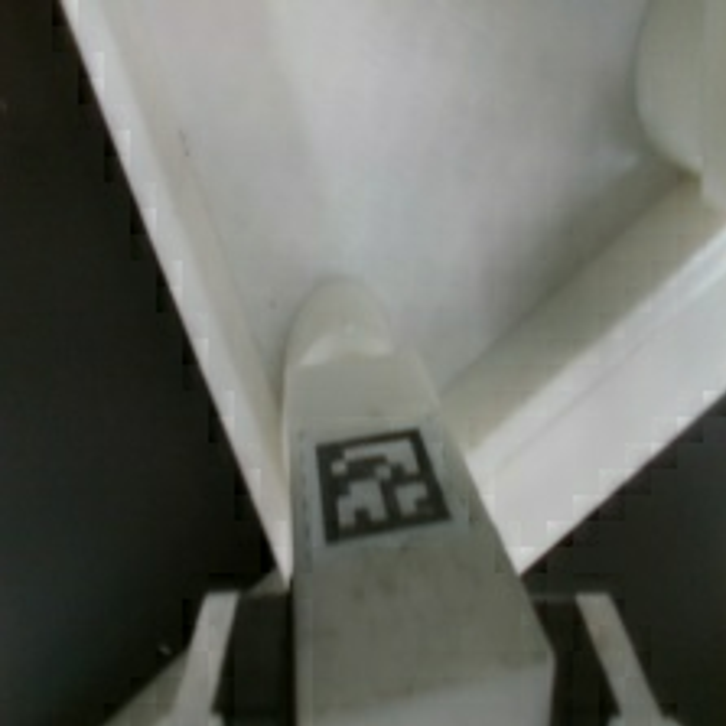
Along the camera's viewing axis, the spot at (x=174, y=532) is 0.16 m out.
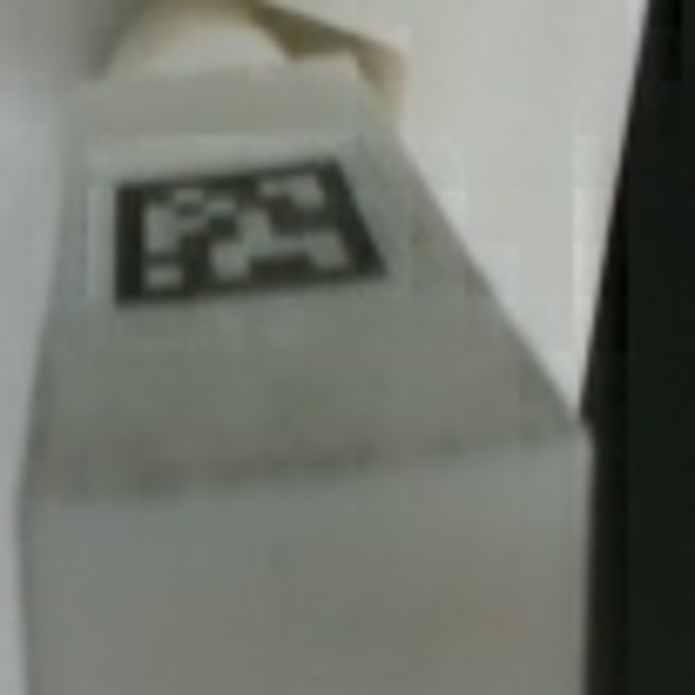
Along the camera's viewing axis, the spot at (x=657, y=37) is 0.16 m out.
